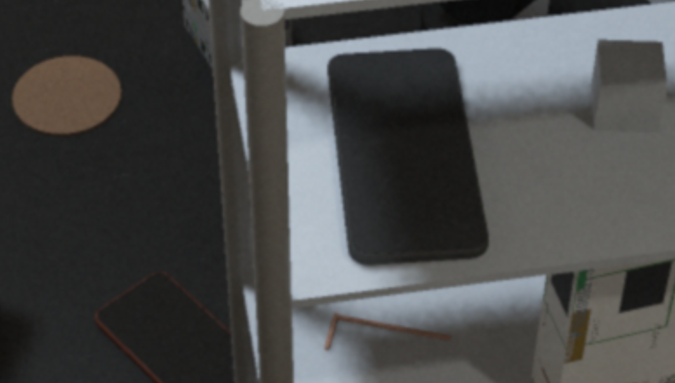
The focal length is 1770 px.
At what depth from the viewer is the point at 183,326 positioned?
137.8cm

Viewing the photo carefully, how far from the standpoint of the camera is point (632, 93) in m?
0.95

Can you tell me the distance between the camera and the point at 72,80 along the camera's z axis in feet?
5.12

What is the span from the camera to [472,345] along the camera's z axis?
1.12m

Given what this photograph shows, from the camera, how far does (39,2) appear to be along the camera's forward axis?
5.367 feet
